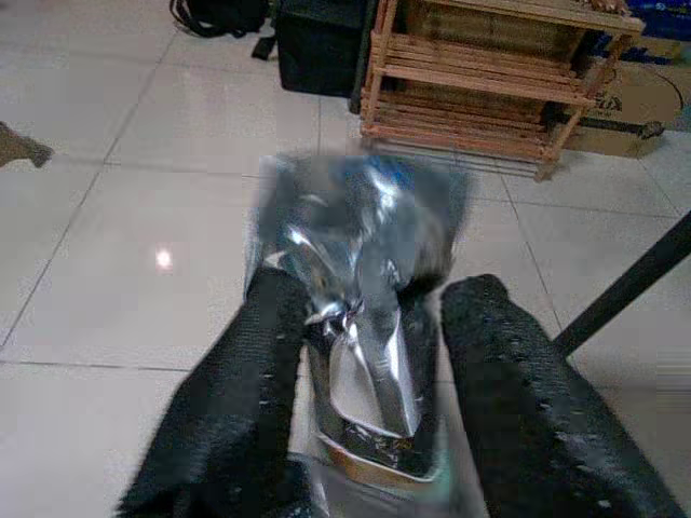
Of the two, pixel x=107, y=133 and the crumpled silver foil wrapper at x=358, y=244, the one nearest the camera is the crumpled silver foil wrapper at x=358, y=244.
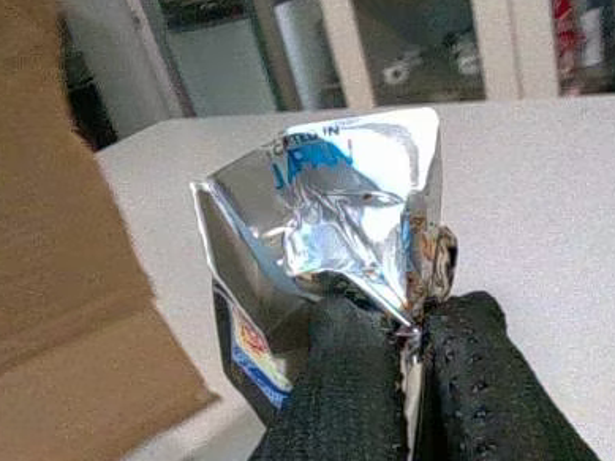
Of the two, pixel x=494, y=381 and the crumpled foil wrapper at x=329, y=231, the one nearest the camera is pixel x=494, y=381.
